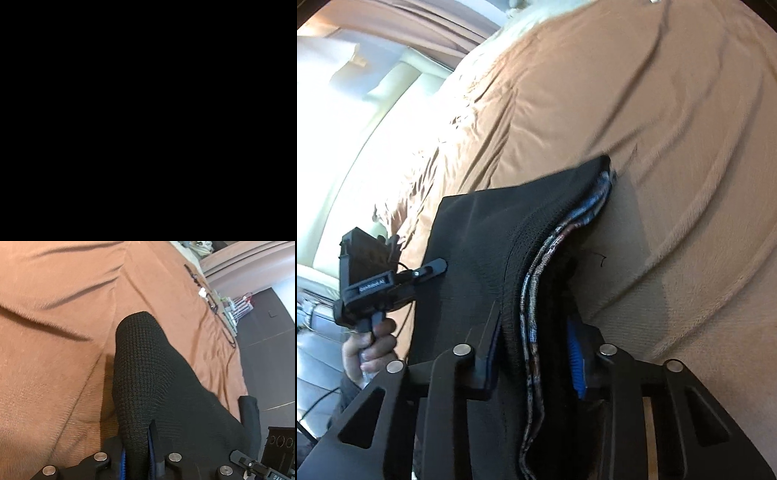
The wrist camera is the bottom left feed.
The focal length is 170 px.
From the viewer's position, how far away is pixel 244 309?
1530 millimetres

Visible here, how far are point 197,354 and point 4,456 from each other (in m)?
0.34

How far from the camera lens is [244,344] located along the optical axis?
4.939ft

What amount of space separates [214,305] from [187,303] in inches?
13.10

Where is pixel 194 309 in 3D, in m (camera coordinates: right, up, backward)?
(0.126, 0.140, -0.422)

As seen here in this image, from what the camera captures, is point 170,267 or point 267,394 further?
point 267,394

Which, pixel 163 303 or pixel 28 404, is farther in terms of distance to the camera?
pixel 163 303

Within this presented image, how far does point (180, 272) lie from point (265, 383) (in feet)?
4.37

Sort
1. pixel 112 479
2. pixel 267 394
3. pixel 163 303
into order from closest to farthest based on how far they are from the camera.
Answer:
pixel 112 479
pixel 163 303
pixel 267 394

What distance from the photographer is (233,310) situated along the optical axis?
1536mm

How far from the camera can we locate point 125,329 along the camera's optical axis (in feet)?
0.43

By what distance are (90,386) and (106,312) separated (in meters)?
0.09

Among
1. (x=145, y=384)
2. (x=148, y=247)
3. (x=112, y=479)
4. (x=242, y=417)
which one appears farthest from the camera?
(x=242, y=417)

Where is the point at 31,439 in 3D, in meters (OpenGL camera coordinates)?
(-0.071, -0.047, -0.075)

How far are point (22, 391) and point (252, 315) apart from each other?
77.50 inches

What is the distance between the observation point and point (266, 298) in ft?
4.70

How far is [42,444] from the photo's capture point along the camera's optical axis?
0.260ft

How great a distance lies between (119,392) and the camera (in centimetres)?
10.9

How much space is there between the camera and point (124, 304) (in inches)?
8.07

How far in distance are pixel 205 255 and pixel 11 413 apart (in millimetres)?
1732

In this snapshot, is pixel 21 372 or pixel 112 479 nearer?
pixel 112 479

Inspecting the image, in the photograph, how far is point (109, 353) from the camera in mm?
156

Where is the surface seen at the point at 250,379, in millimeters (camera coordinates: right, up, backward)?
(982, -148, -1358)
